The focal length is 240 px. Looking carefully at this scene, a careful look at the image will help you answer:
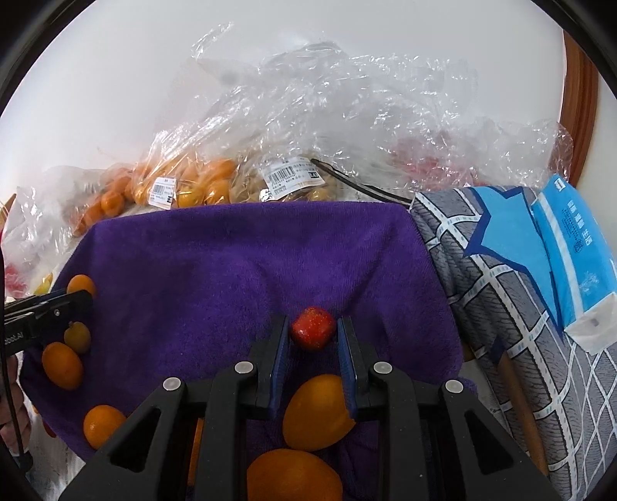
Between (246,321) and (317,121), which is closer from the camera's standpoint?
(246,321)

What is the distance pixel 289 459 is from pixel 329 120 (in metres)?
0.281

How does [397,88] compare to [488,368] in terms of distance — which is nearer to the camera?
[488,368]

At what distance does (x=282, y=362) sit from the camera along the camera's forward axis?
8.9cm

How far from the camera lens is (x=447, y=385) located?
6.3 cm

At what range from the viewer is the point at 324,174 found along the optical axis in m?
0.213

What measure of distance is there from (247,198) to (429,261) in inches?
6.61

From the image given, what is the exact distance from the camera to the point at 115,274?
0.172 metres

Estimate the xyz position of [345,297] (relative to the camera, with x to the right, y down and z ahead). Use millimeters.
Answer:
(20, 22, 143)

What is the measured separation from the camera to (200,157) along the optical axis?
241mm

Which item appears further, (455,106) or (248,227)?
(455,106)

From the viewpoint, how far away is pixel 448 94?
0.690 feet

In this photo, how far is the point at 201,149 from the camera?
0.245 meters

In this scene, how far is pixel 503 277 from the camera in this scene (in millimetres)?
102

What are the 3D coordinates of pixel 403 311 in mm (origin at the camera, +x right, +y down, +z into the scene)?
(53, 29, 130)

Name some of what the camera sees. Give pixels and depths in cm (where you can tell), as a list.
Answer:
- small red strawberry (312, 328): 11.3 cm
- blue tissue pack (570, 251)
- blue star (501, 246): 12.3 cm

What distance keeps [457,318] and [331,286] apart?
8.8 centimetres

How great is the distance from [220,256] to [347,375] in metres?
0.142
